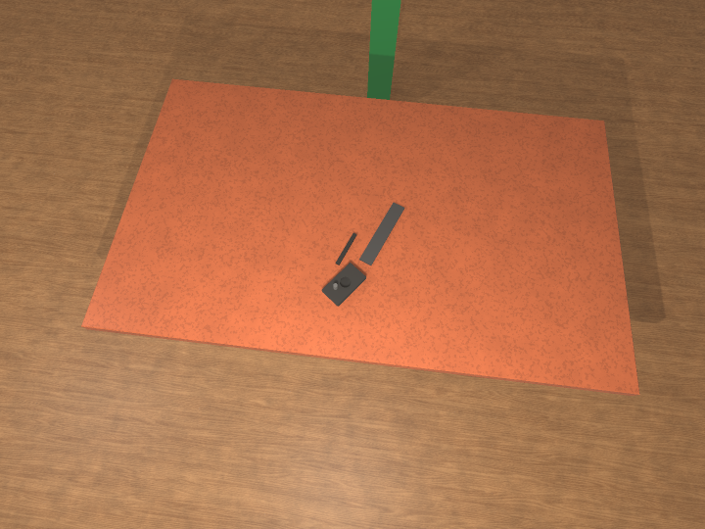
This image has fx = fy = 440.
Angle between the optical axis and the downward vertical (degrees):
23
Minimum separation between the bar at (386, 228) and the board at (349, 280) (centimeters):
2.4
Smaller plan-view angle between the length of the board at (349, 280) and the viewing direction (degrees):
43
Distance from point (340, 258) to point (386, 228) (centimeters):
13.6
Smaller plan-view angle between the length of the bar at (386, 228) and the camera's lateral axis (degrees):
61
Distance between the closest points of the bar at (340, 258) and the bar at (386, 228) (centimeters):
3.5
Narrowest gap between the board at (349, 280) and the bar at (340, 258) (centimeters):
1.7
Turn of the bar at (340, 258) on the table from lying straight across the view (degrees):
62
